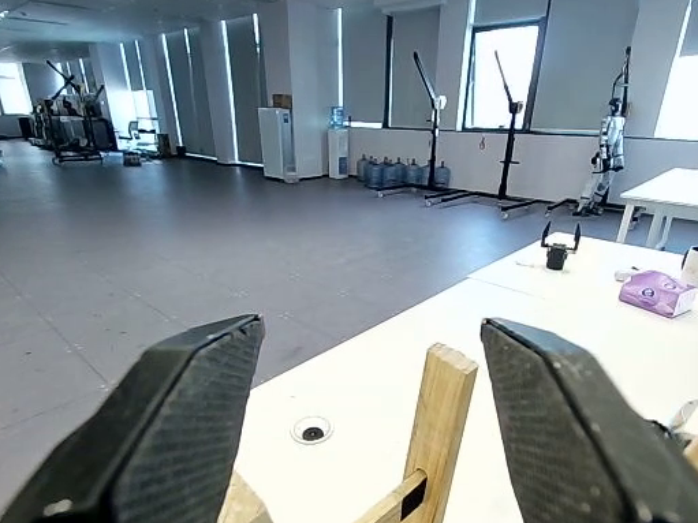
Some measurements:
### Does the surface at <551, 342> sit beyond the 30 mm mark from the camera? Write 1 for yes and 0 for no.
1

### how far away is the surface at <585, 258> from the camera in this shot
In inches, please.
43 in

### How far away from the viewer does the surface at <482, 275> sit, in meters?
0.98 m

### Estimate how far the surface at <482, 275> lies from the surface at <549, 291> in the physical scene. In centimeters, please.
16 cm

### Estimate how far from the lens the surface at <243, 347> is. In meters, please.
0.09 m

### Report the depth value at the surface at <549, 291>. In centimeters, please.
90 cm

